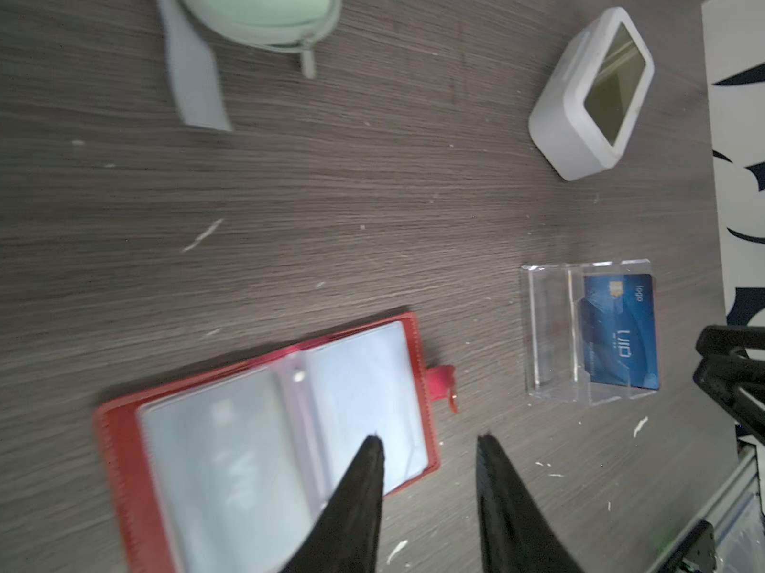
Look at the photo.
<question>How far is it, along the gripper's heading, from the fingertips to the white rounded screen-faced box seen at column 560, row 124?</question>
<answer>The white rounded screen-faced box seen at column 560, row 124 is 22 centimeters ahead.</answer>
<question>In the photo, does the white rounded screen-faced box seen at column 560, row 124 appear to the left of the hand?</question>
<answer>no</answer>
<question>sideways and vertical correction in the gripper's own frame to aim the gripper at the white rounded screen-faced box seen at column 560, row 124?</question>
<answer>In the end effector's frame, pointing the fingers straight at the white rounded screen-faced box seen at column 560, row 124 calls for a shift of 11 centimeters right and 8 centimeters up.</answer>
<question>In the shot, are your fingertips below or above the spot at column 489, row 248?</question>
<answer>In the shot, the fingertips are below the spot at column 489, row 248.</answer>
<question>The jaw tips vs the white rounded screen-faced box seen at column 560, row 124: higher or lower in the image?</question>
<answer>In the image, the jaw tips appear lower than the white rounded screen-faced box seen at column 560, row 124.</answer>
